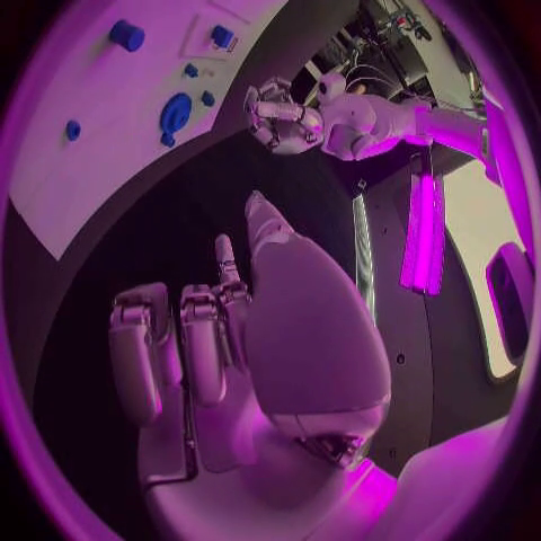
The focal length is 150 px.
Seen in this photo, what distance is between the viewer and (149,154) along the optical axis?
0.188m

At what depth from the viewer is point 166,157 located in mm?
255

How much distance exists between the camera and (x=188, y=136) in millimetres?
258
